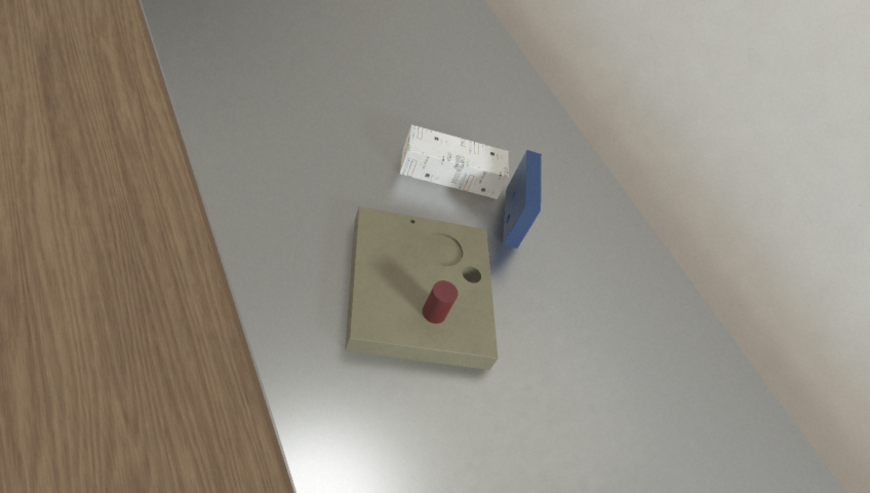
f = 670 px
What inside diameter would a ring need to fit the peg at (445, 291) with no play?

0.027m.

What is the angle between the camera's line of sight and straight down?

42 degrees.

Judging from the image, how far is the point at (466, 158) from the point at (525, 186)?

0.094m.

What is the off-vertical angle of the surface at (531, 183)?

89 degrees.

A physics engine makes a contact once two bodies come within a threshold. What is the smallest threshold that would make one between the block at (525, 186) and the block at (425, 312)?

0.031m.

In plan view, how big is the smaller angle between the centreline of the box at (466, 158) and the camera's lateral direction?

4 degrees.

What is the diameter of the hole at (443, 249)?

0.049m.

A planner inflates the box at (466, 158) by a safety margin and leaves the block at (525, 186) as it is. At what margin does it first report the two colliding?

0.012m.

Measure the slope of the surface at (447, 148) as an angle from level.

0 degrees.

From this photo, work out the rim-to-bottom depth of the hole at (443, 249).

0.004m.

